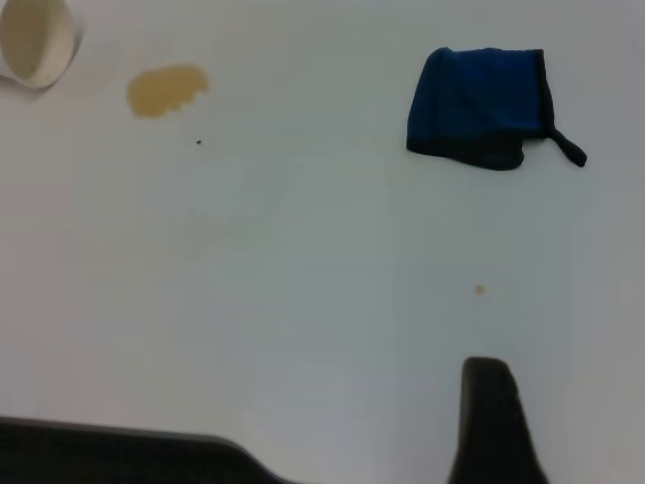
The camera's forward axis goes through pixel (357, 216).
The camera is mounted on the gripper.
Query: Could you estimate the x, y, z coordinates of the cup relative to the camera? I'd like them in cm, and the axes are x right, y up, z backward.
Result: (-28.8, 17.5, -62.8)
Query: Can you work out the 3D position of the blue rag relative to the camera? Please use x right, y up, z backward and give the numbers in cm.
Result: (10.7, 9.9, -60.1)
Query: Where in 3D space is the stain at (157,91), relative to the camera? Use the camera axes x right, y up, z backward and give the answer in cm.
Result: (-17.9, 11.2, -62.3)
